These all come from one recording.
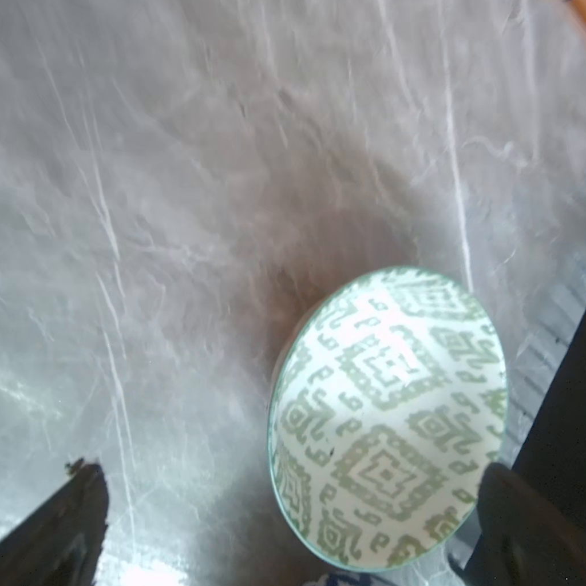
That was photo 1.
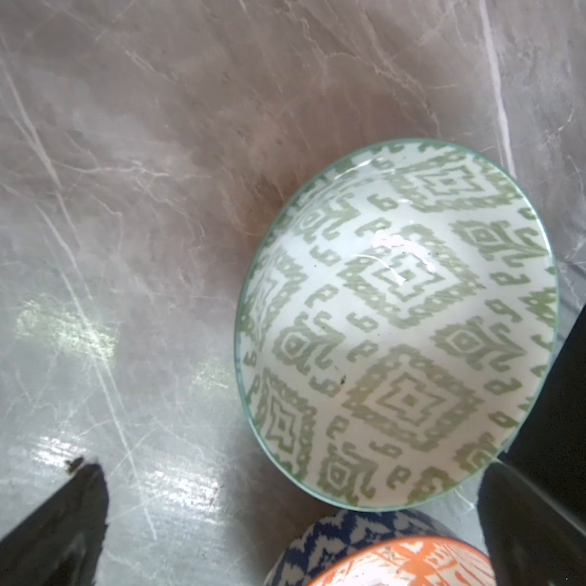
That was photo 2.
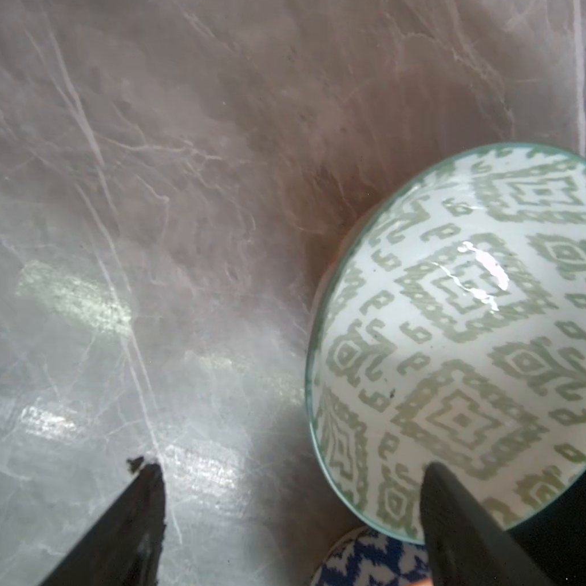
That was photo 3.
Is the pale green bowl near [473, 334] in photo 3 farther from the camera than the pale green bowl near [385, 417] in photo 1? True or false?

false

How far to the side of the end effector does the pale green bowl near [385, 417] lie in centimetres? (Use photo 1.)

right: 5.0 cm

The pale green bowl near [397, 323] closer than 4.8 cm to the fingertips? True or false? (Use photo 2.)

false

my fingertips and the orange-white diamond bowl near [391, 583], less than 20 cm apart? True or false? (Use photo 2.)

true

